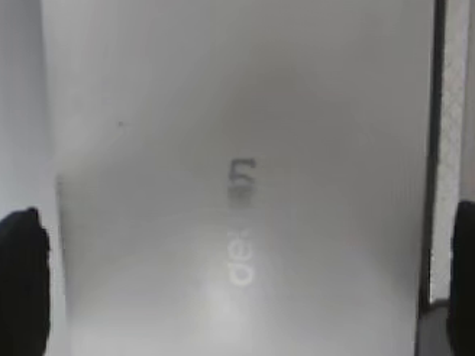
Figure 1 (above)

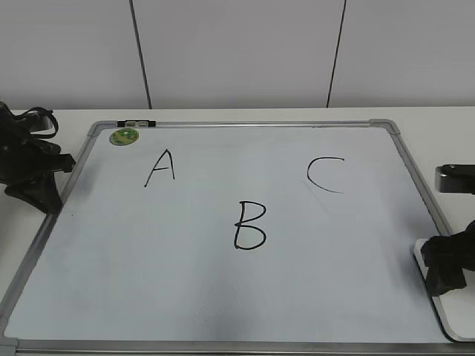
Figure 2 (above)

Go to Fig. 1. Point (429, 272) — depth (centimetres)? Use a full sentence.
The camera sees point (429, 272) at a depth of 15.3 cm.
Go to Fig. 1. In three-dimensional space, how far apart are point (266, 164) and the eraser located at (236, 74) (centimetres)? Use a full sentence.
The distance from point (266, 164) to the eraser located at (236, 74) is 1.5 cm.
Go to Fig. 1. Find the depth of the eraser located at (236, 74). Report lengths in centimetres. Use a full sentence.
The distance from the camera to the eraser located at (236, 74) is 11.0 cm.
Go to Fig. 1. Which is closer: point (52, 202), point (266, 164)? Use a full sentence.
Between point (266, 164) and point (52, 202), the nearer to the camera turns out to be point (266, 164).
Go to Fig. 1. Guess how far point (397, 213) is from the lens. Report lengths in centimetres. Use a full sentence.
The camera depth at point (397, 213) is 12.0 cm.
